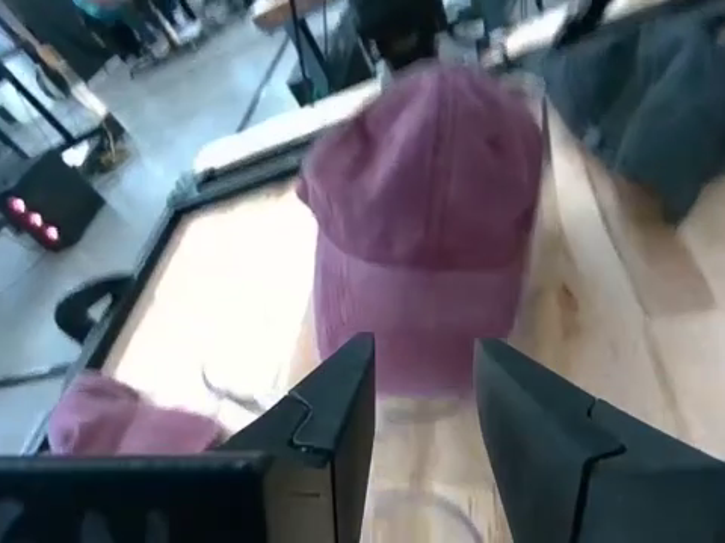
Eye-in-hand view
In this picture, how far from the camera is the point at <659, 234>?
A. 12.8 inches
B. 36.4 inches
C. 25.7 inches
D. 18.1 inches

A

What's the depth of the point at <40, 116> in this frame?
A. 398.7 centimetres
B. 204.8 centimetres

A

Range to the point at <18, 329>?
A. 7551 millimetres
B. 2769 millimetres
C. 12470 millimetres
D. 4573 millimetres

B

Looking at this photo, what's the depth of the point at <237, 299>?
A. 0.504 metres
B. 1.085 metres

A

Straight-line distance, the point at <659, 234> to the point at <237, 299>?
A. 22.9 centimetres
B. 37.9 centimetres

B

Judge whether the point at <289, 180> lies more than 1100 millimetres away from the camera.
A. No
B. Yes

A

